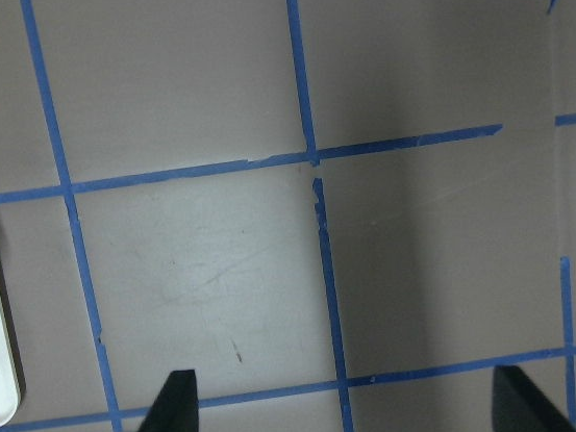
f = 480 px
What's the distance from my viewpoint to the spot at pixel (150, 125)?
18.3 inches
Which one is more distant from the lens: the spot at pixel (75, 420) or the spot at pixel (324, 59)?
the spot at pixel (75, 420)
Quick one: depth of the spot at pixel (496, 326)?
19.6 inches
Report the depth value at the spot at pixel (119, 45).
17.7 inches
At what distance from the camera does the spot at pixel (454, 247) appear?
19.0 inches
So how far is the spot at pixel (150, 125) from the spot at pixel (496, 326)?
15.9 inches
